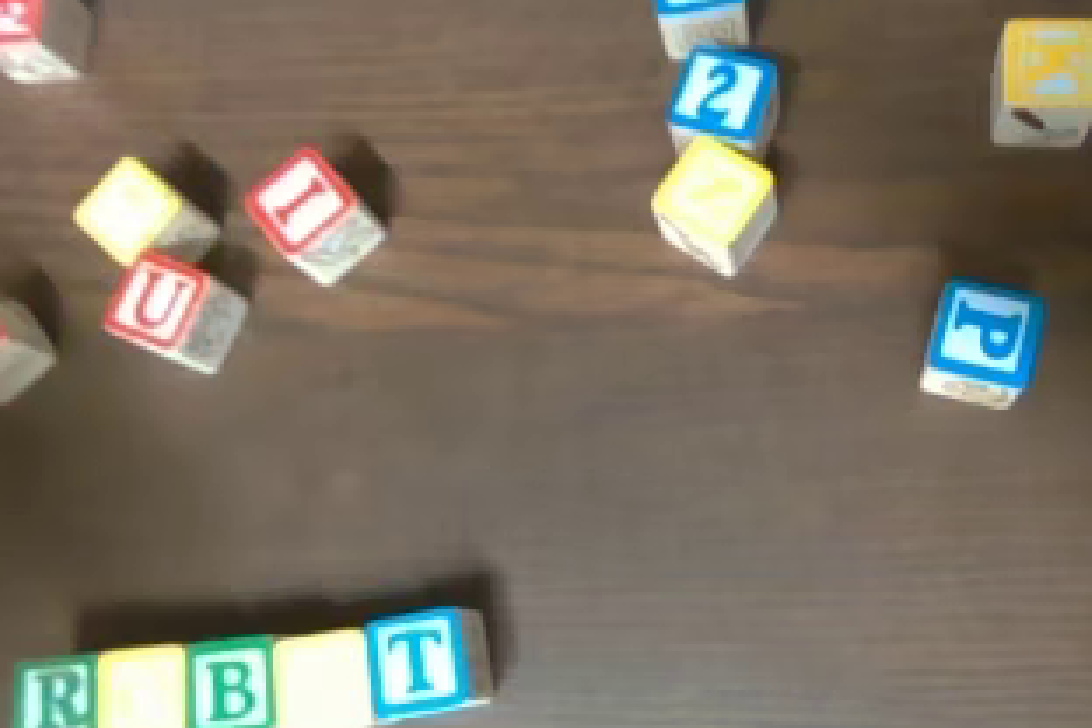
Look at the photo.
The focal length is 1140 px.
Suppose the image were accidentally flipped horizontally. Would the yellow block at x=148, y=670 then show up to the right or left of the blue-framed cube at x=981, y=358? right
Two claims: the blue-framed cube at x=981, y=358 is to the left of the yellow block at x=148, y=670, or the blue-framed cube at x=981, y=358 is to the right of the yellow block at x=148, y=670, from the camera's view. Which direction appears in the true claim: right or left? right
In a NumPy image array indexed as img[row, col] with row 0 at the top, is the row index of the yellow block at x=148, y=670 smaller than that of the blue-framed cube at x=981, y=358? no
